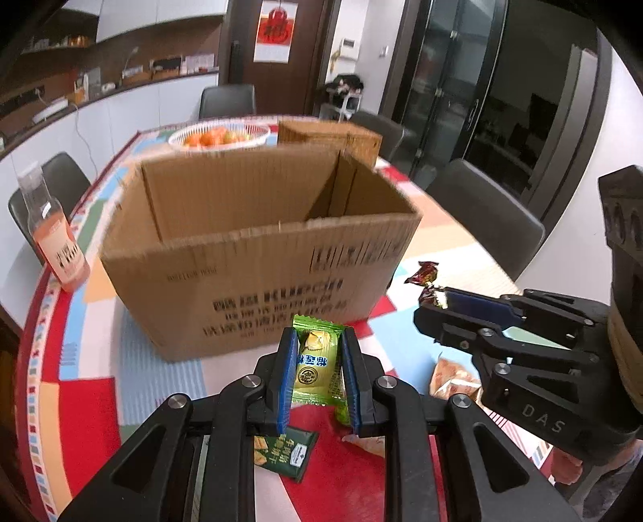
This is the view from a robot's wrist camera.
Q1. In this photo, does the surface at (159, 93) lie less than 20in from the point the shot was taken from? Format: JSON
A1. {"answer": false}

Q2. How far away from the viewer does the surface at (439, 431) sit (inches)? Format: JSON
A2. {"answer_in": 2.5}

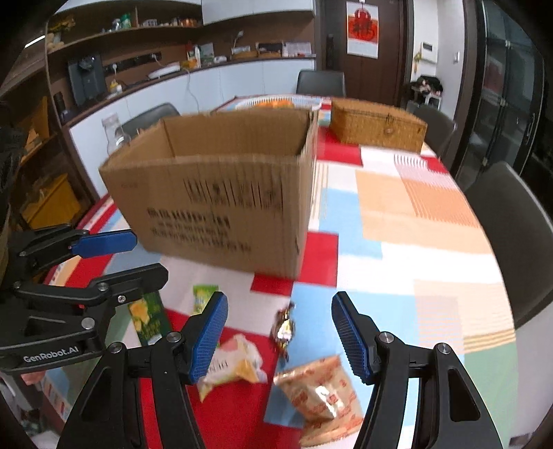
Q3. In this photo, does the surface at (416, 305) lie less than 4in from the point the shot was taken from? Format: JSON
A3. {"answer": false}

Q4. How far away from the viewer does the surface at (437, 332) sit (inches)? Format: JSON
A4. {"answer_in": 7.0}

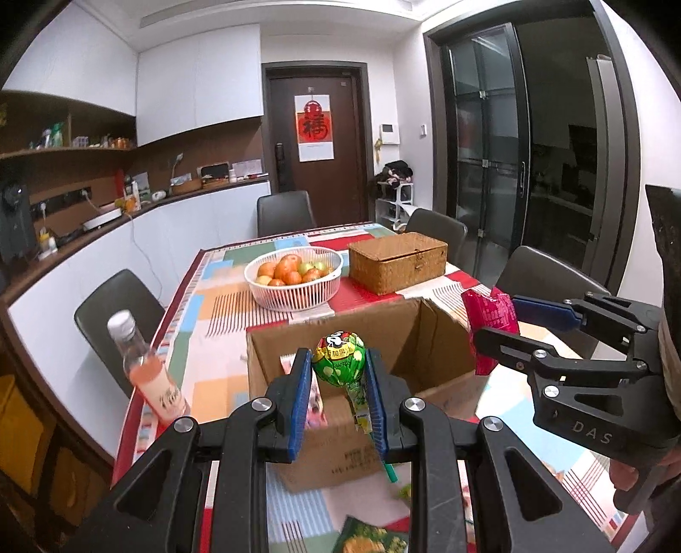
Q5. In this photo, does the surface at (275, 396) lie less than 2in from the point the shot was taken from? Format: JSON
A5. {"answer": false}

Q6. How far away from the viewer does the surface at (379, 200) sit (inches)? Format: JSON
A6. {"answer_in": 91.1}

